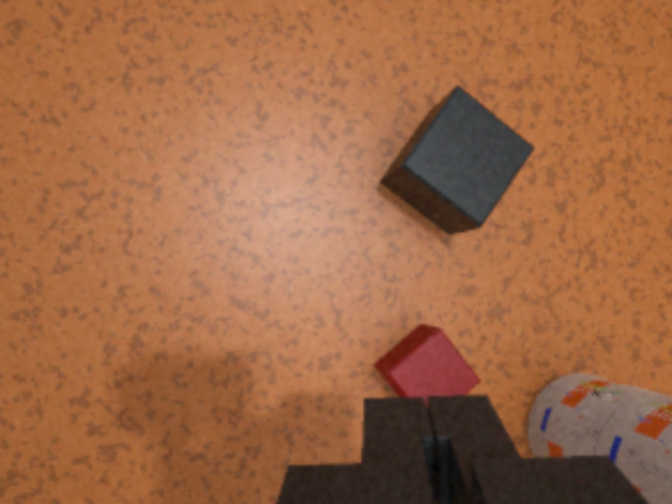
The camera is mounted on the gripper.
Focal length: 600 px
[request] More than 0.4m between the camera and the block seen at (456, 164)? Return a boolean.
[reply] False
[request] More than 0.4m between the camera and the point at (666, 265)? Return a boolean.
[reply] False
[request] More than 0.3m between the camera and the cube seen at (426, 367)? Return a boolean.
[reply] False
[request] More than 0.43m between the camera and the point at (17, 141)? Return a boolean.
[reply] False
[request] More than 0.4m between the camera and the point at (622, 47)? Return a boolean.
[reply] False
